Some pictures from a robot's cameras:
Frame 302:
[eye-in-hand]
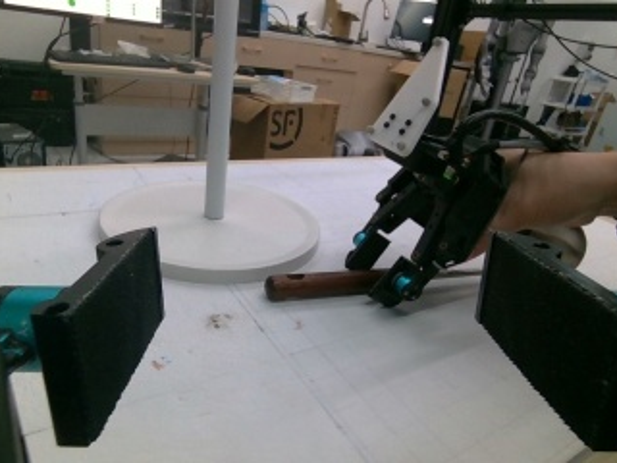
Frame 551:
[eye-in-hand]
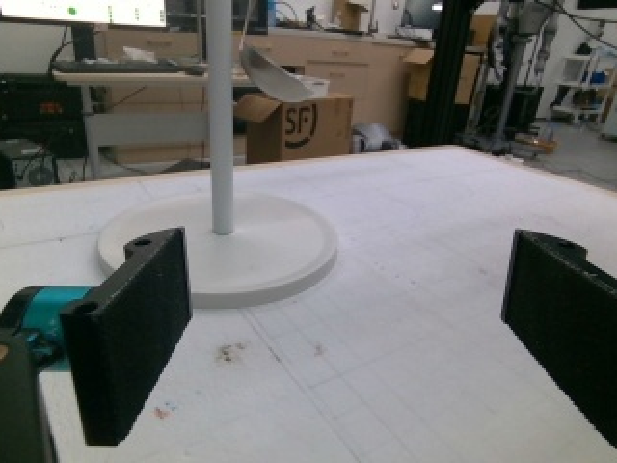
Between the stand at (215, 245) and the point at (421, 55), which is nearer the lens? stand at (215, 245)
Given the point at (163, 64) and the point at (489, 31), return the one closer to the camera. point at (163, 64)
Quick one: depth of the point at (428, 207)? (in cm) 51.2
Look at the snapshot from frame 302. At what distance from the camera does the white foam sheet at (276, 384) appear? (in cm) 24.0
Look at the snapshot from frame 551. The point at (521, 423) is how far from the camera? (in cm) 22.4
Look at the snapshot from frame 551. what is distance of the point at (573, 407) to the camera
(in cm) 23.6
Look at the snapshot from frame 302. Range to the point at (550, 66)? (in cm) 493.2
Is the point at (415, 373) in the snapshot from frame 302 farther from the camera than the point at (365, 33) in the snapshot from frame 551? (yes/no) no
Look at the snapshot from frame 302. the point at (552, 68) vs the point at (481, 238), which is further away point at (552, 68)
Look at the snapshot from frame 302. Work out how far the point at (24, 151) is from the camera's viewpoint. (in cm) 156.8
